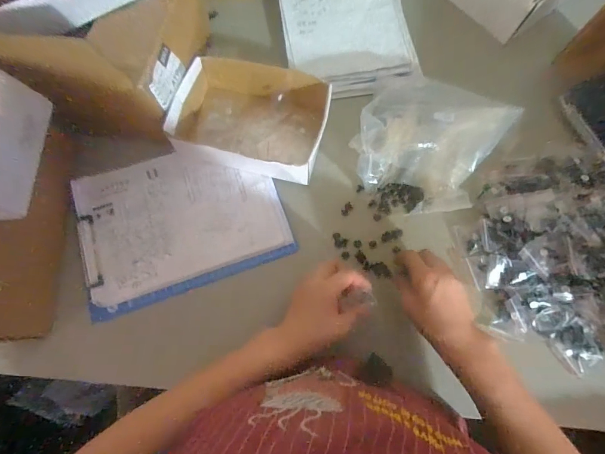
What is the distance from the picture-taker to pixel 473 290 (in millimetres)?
485

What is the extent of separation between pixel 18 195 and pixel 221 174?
25.4 cm

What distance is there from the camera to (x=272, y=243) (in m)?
0.507

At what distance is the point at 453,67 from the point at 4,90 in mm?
724

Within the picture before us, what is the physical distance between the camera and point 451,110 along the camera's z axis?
1.596 feet

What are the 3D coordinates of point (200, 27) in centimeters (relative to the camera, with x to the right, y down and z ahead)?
(-16.8, -32.9, 54.6)

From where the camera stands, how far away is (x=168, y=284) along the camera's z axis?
1.619 ft

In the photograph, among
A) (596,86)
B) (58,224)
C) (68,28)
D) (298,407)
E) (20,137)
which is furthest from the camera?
(596,86)

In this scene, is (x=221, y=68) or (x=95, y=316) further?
(x=221, y=68)

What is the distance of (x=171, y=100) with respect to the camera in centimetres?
50.1

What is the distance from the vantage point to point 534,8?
21.87 inches

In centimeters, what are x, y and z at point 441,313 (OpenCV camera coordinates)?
(16.3, 10.2, 38.9)

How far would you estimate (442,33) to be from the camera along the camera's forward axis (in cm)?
65.0

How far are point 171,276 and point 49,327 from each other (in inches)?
7.48

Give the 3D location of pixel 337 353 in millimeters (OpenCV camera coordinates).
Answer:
(40, 147, 387)

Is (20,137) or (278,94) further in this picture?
(278,94)

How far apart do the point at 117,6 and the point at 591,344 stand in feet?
2.655

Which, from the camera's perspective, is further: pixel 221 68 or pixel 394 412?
pixel 221 68

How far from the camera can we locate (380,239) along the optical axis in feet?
1.687

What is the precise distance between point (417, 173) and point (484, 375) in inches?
10.51

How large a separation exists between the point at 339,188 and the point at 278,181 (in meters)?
0.099

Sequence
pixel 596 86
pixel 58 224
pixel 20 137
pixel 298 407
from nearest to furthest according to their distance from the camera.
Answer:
pixel 298 407 < pixel 20 137 < pixel 58 224 < pixel 596 86

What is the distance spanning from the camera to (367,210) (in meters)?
0.527
